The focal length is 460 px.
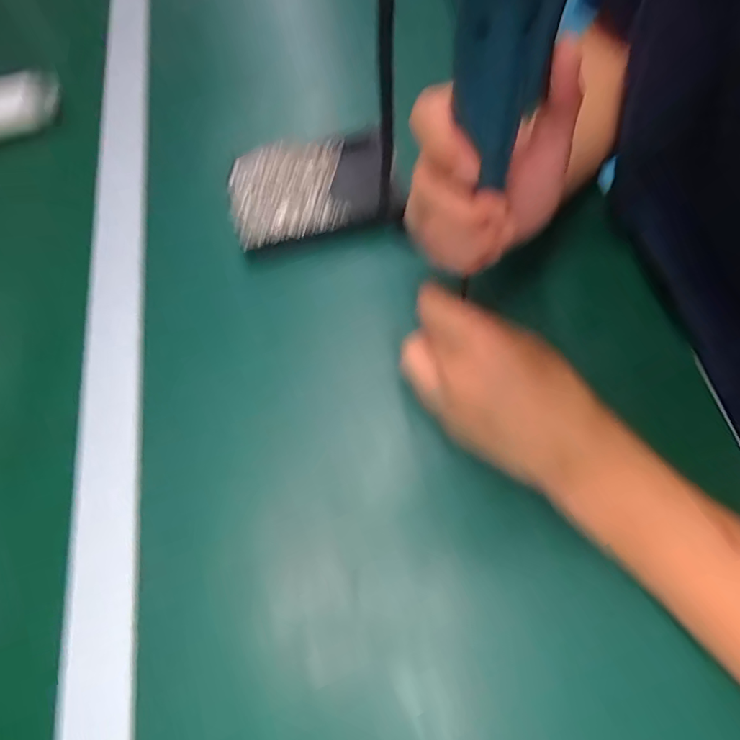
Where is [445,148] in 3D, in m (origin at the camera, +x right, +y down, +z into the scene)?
(0.036, -0.106, 0.221)

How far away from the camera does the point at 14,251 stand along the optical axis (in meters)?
0.555

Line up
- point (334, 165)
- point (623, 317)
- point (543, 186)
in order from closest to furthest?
point (543, 186) < point (623, 317) < point (334, 165)

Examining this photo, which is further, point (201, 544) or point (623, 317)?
point (201, 544)

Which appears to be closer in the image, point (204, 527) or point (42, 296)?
point (204, 527)

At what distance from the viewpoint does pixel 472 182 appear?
231 mm

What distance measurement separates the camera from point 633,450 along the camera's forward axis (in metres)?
0.251

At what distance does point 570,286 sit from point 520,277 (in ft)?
0.126

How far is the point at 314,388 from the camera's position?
510 millimetres

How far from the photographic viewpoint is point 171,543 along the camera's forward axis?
0.485 meters

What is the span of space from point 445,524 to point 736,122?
0.437 metres

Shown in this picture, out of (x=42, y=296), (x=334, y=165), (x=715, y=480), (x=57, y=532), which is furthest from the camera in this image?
(x=57, y=532)

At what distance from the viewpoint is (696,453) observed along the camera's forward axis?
314 mm

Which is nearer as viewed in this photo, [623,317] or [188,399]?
[623,317]

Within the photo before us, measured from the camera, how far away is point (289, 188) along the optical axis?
37.8 centimetres

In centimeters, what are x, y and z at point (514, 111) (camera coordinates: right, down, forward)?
(6.7, -12.0, 21.3)

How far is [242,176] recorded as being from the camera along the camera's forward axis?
374mm

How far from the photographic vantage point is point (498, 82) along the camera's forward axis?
0.654ft

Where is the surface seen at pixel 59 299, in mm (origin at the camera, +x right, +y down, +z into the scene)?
(-438, -99, 650)

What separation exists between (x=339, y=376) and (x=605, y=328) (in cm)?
27.0

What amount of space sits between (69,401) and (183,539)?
44.9cm

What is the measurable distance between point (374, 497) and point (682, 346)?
344mm

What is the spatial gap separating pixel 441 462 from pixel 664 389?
26.1cm
